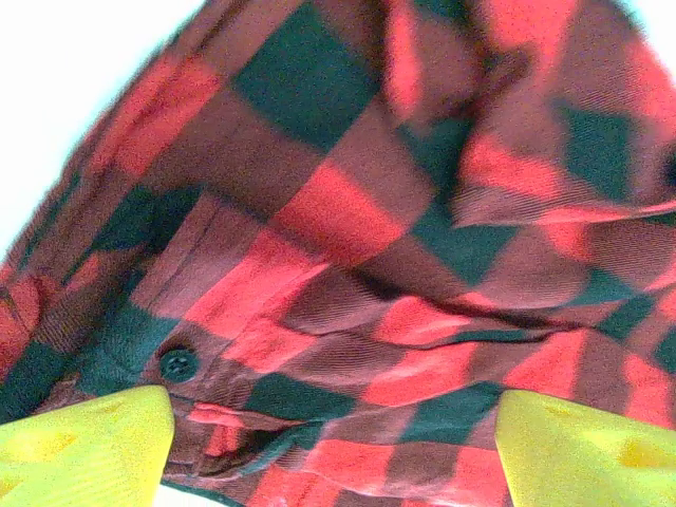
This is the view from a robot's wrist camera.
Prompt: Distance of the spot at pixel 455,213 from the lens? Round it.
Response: 15 centimetres.

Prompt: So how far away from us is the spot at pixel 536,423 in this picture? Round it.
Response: 8 centimetres.

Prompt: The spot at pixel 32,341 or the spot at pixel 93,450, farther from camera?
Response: The spot at pixel 32,341.

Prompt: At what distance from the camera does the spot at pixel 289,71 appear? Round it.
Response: 14 centimetres.

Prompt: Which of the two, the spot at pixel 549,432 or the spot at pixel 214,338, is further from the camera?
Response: The spot at pixel 214,338.

